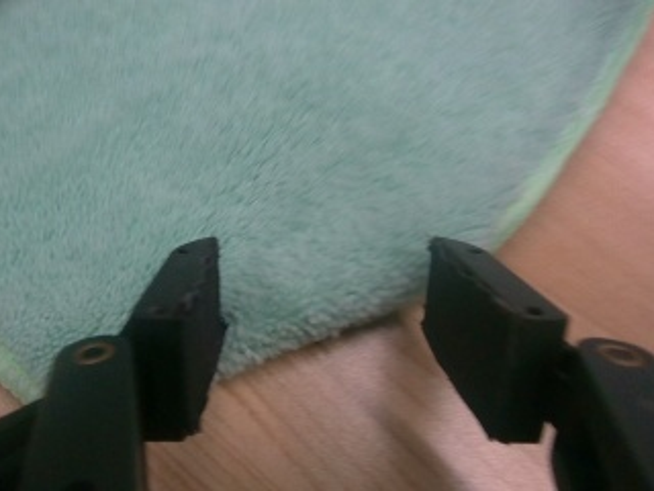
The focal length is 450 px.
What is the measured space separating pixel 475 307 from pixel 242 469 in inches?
2.56

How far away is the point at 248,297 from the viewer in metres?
0.099

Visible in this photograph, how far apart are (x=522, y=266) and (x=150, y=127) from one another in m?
0.115

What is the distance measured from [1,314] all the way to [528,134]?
15.3 cm

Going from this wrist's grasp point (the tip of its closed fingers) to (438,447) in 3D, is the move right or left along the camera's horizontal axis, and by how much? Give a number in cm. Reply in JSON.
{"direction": "right", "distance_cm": 2.8}

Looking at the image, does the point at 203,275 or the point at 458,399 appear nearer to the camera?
the point at 203,275

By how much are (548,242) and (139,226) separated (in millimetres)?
114

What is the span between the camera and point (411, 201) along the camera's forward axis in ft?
0.388

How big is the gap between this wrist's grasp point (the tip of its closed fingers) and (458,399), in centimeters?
4.7

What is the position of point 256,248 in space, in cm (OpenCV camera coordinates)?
(-1.7, 0.1, 10.7)

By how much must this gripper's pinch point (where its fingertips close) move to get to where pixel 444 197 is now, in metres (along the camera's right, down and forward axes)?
(0.032, -0.019, 0.007)

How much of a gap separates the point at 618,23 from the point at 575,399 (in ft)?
0.543

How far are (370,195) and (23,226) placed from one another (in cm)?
9.1

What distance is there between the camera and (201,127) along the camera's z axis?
13.4cm

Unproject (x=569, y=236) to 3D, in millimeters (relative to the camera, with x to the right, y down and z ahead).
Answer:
(70, -3, 136)

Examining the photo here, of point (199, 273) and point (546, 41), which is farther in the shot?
point (546, 41)

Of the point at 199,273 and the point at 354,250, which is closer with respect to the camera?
the point at 199,273

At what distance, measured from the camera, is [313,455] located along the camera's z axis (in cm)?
10.4

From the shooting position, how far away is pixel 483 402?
0.077m

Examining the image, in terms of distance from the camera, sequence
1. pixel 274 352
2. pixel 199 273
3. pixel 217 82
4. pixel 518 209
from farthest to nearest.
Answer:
pixel 217 82 → pixel 518 209 → pixel 274 352 → pixel 199 273

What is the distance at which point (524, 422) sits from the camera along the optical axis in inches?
2.91

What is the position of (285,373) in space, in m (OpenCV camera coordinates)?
(-0.011, 0.032, 0.110)

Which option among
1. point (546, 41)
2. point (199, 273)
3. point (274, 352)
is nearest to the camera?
point (199, 273)

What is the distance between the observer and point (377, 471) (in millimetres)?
104

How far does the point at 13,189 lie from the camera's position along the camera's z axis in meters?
0.114

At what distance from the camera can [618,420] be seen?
56mm

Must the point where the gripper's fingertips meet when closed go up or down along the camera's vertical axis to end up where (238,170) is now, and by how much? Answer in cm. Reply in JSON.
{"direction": "up", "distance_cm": 2.7}
